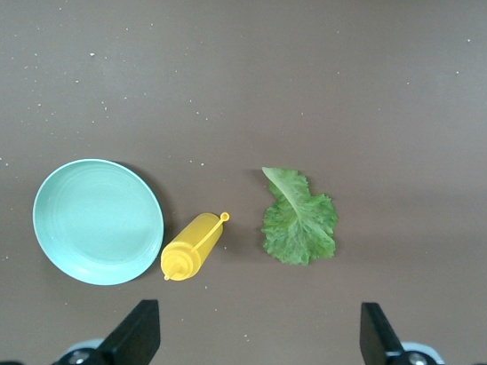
**Question:** Drawing a vertical divider line midway between the leaf and the yellow squeeze bottle at x=183, y=257, which side of it is the yellow squeeze bottle at x=183, y=257 on, right or left?
**Answer:** left

**Question:** Would moving the gripper left in the camera's view bring it closer to the yellow squeeze bottle at x=183, y=257?
**Answer:** yes

